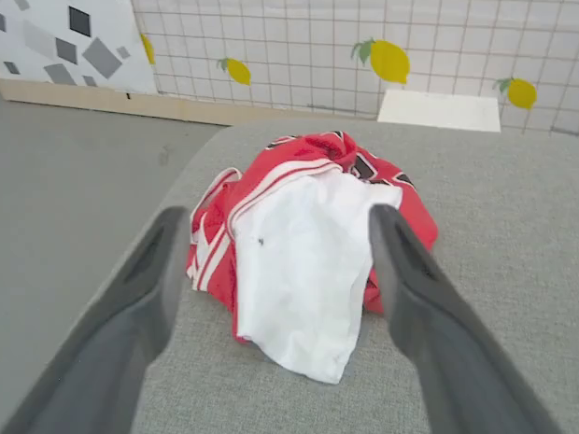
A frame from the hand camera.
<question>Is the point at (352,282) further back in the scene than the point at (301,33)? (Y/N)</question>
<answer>N</answer>
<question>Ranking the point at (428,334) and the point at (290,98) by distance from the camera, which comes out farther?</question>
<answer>the point at (290,98)</answer>
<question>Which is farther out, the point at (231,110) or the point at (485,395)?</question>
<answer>the point at (231,110)</answer>
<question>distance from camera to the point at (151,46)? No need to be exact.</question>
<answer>about 1039 millimeters</answer>
